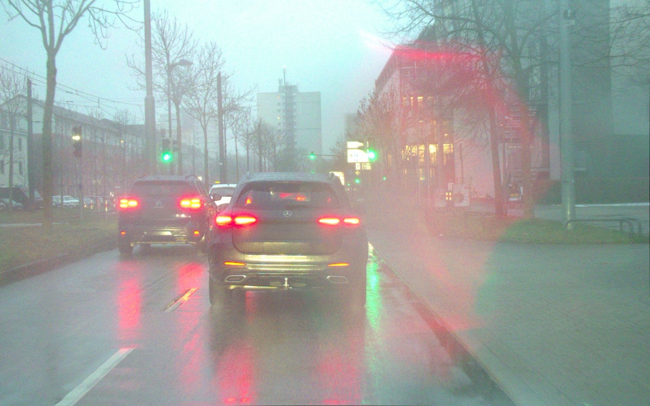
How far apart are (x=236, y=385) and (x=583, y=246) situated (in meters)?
13.0

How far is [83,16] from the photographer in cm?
2863

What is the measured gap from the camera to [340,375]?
12.6 metres

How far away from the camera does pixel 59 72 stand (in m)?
26.2

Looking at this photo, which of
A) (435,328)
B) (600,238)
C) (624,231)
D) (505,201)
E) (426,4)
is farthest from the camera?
(505,201)

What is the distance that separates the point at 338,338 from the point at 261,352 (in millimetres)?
855

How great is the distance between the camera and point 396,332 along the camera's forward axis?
12.7 meters

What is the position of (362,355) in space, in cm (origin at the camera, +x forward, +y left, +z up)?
(1260, -43, -169)

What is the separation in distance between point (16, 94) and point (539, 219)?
4144cm

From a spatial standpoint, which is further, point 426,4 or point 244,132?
point 426,4

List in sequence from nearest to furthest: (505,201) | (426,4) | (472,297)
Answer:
(472,297) → (426,4) → (505,201)

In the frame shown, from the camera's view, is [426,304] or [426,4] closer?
[426,304]

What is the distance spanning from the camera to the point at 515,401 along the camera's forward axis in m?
7.97

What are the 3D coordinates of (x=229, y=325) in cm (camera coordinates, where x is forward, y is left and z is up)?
(1260, 102, -136)

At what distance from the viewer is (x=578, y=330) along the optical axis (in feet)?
37.1

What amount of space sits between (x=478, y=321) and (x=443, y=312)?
59 cm

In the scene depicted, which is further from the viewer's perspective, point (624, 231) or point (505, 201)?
point (505, 201)

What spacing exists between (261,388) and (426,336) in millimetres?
1879

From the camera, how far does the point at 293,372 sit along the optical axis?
12529 millimetres

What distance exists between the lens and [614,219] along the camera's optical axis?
24.3 meters

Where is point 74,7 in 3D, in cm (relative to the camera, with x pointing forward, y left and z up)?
(2775, 593, 454)

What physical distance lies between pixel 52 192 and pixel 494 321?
52.4 feet

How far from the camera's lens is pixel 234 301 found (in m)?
12.7
